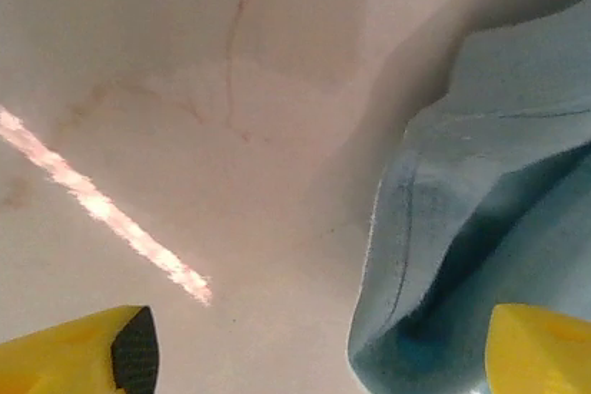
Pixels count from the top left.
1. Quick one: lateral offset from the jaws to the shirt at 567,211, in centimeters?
6 centimeters right
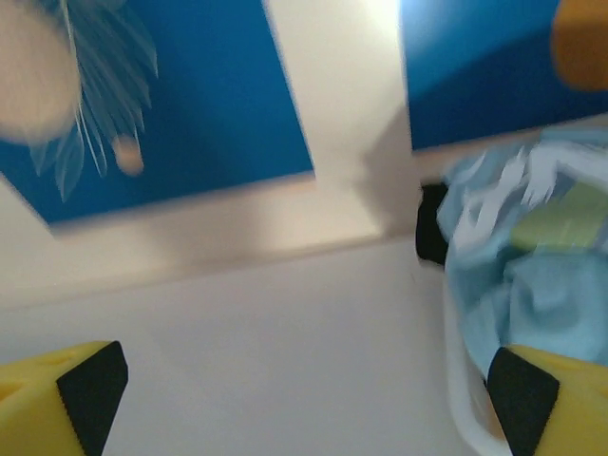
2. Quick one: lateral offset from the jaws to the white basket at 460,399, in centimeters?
11 centimeters right
